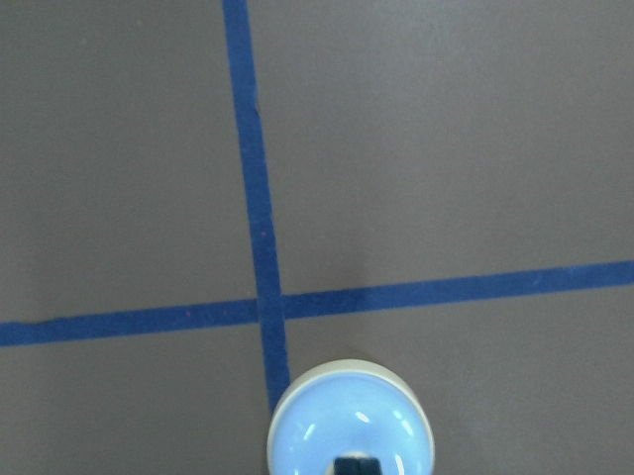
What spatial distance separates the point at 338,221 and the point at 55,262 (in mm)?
116

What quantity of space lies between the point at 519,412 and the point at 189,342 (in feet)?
0.455

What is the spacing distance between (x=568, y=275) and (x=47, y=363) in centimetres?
21.6

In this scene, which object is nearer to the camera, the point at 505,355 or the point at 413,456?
the point at 413,456

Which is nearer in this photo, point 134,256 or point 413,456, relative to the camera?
point 413,456

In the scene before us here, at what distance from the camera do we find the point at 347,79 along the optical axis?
0.186 metres

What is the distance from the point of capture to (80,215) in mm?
185

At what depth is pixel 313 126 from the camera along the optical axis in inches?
7.31

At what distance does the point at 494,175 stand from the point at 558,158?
0.089 feet

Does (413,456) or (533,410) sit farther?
(533,410)

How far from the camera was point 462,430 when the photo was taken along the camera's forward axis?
0.618 feet

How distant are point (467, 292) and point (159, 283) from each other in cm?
12.5

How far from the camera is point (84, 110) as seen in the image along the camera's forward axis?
0.184m

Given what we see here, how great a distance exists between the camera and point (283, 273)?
7.34 inches

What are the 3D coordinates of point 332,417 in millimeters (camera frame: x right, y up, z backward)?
(5, -65, -164)

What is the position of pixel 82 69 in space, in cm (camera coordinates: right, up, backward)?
(-9.5, 6.7, -18.4)

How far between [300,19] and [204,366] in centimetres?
14.7

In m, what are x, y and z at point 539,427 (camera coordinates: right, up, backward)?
(0.092, -0.080, -0.189)

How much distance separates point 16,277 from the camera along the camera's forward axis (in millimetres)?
185

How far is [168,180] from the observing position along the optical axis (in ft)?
0.608

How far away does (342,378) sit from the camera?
0.565 feet
